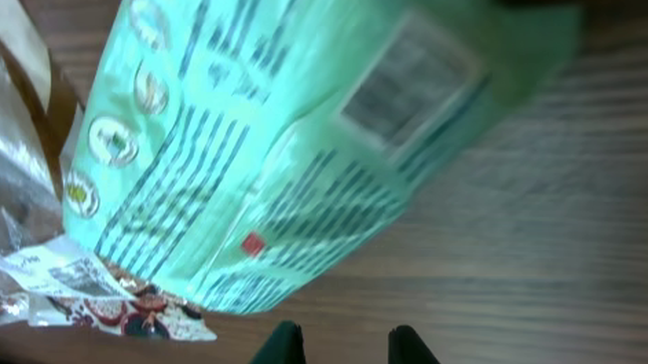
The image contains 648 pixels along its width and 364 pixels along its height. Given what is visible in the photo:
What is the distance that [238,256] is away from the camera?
114 millimetres

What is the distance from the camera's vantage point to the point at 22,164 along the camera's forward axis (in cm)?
14.8

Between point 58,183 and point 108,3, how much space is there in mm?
65

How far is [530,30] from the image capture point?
0.08 m

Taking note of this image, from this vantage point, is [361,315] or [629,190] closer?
[629,190]

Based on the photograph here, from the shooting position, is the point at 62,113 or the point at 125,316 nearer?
the point at 62,113

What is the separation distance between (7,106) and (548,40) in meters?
0.15

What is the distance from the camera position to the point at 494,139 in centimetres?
10.3

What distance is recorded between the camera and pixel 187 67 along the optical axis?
9.2 cm

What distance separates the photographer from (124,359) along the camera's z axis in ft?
0.99

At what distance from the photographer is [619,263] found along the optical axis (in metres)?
0.11

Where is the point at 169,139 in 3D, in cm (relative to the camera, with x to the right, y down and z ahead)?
(-3.5, -1.0, 10.5)

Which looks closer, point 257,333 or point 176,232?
point 176,232

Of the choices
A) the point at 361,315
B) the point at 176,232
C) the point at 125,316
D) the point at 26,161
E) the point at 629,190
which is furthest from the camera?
the point at 125,316

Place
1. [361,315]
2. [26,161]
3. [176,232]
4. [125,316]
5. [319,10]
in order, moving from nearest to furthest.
[319,10] < [176,232] < [26,161] < [361,315] < [125,316]

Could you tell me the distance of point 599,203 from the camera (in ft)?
0.34

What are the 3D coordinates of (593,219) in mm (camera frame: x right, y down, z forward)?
(67, 9, 106)

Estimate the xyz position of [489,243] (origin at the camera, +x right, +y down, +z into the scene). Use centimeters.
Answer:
(4.7, 1.8, 12.3)

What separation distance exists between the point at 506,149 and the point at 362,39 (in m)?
0.05

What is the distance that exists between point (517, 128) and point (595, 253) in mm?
44

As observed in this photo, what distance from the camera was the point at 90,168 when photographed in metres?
0.12

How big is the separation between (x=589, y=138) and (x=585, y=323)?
68 millimetres

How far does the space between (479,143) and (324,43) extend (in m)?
0.05
